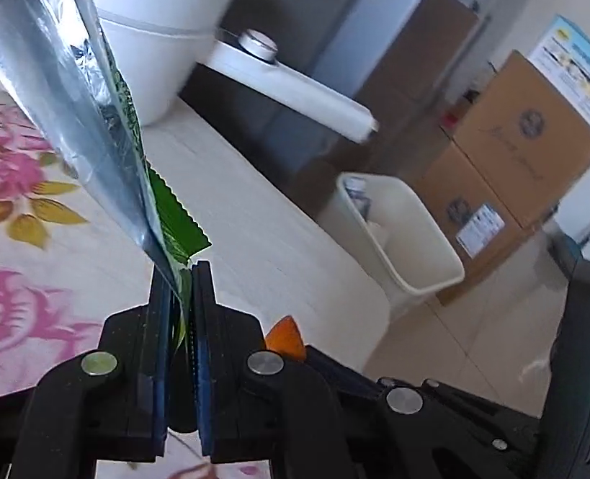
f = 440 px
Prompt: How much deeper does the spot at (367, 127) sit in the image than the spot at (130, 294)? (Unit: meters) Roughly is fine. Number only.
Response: 0.20

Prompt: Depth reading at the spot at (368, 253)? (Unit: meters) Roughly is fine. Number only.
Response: 0.64

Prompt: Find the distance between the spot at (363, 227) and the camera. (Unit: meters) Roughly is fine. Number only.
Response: 0.64

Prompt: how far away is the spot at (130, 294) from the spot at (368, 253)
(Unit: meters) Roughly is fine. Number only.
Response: 0.41

